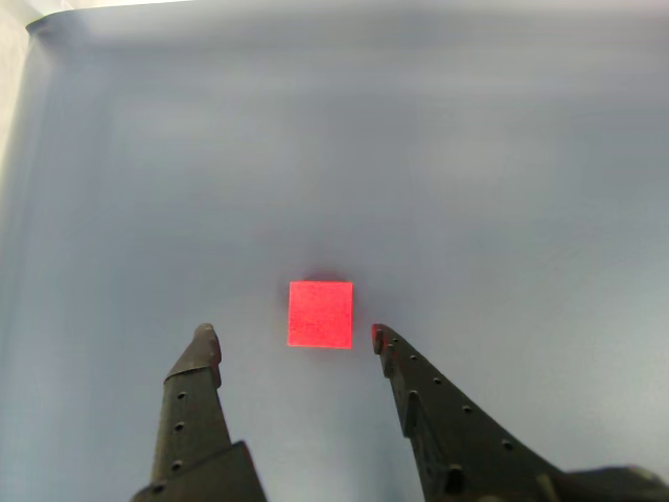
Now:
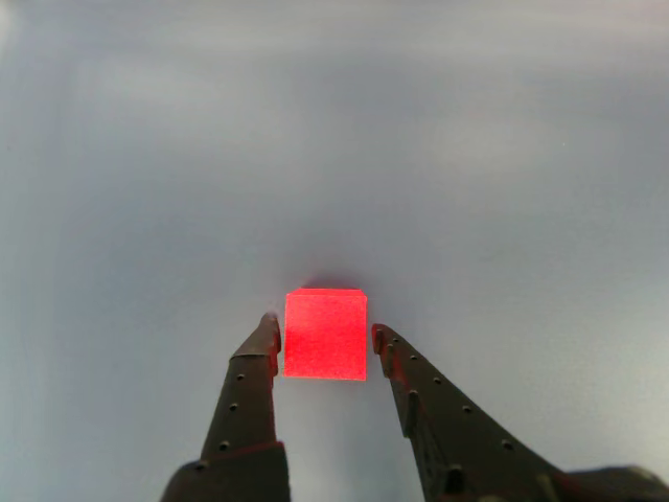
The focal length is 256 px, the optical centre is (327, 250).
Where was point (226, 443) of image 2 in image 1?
on the gripper
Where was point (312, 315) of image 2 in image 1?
moved
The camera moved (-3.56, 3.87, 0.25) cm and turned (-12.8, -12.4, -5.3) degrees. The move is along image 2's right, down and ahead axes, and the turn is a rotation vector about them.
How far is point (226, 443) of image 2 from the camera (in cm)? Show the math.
Match in image 1: it moves with the camera, so can't triangulate
Depth by eye ≈ 6.4 cm
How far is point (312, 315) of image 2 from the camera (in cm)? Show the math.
Match in image 1: it moved, so can't triangulate
Depth by eye ≈ 12.0 cm
